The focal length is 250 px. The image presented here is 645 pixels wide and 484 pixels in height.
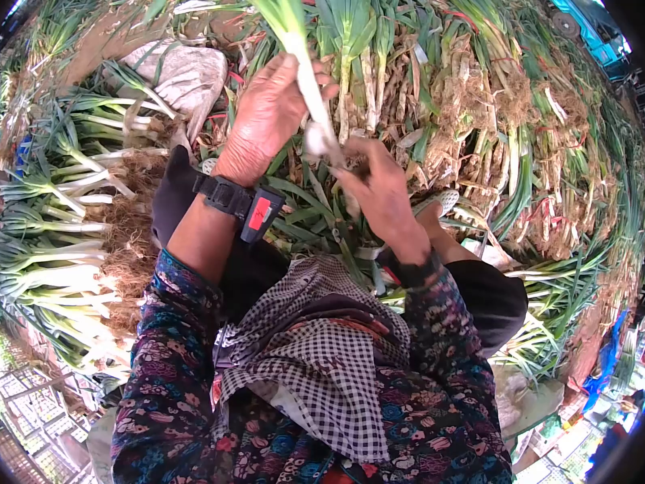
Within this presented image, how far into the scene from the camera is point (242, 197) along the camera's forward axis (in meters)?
0.273

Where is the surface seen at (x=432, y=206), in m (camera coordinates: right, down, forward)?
(0.346, -0.107, 0.716)

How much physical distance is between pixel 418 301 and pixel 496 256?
0.751 metres

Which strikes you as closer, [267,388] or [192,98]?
[267,388]

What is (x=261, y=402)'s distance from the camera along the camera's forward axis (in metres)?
0.203

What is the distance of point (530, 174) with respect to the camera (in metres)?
0.659

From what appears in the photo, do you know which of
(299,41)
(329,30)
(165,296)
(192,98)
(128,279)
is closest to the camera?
(299,41)

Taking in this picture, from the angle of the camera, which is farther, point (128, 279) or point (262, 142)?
point (128, 279)

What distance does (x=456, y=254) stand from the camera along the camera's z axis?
0.568 meters

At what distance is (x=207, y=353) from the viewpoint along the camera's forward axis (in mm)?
268

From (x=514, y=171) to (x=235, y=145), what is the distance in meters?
0.914

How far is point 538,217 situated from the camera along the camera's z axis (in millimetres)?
725

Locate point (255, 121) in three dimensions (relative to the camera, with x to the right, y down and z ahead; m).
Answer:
(-0.069, -0.126, 0.231)

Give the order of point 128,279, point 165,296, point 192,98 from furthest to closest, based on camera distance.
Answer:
point 192,98
point 128,279
point 165,296

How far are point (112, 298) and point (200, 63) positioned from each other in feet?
2.639

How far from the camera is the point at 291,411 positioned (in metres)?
0.180

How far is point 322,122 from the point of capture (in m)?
0.289

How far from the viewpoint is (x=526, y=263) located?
833 mm

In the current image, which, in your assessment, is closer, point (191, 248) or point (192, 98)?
point (191, 248)

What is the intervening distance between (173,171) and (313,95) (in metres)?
0.228

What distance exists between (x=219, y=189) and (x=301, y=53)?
0.175m

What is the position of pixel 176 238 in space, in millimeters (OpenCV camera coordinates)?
(-173, -4, 258)

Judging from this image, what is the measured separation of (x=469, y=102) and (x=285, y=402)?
710mm
